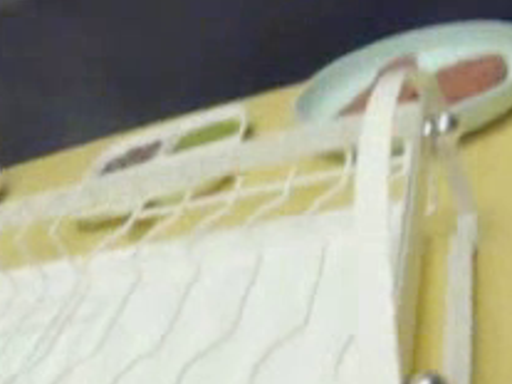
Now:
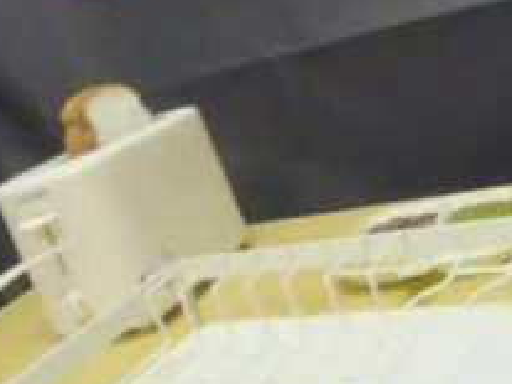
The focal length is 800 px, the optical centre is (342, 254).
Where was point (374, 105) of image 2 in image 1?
[108, 40]
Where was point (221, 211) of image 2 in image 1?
out of view
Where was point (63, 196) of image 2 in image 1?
out of view
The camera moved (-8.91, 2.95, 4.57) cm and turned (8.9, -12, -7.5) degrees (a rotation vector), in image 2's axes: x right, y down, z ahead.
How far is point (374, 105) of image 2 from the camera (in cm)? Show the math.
Match in image 1: (108, 40)
Lens distortion: too large to triangulate
Depth ≈ 90.6 cm
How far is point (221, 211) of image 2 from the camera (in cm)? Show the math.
Match in image 1: out of view, so can't triangulate
Depth ≈ 75.8 cm
